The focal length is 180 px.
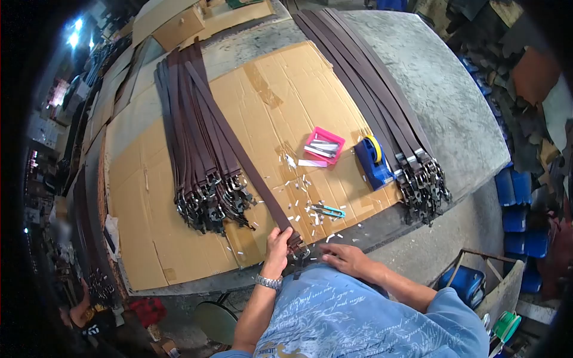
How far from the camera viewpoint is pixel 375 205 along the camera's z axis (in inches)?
21.26

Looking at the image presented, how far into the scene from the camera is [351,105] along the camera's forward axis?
58.8 centimetres

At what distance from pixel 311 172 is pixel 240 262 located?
372 mm

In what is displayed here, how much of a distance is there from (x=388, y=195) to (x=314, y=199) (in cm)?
23.8

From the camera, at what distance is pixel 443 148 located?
55.5cm

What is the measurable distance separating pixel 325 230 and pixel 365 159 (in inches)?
9.58

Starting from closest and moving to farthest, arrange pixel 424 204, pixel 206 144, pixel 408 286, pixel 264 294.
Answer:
pixel 408 286 → pixel 264 294 → pixel 424 204 → pixel 206 144

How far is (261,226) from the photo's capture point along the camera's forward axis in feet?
1.80

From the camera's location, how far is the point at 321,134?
1.877 ft

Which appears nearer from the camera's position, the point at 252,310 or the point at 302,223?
the point at 252,310

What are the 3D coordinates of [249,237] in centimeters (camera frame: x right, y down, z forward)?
(-17.0, 16.7, 54.8)

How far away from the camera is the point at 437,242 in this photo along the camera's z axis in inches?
46.35

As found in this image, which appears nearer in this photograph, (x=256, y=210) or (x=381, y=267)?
(x=381, y=267)

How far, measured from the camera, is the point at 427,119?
57.8 centimetres

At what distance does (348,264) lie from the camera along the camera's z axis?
0.38m

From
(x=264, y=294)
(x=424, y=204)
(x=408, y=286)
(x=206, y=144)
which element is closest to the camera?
(x=408, y=286)

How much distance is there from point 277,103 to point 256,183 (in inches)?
11.59

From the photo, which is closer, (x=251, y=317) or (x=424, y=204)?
(x=251, y=317)

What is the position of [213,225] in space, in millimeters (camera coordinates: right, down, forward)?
(-305, 139, 566)

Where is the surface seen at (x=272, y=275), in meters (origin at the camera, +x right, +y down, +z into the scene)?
(-0.073, 0.220, 0.401)

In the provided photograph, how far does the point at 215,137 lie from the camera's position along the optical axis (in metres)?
0.59

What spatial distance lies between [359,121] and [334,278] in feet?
1.60

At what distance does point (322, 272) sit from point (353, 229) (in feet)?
0.63
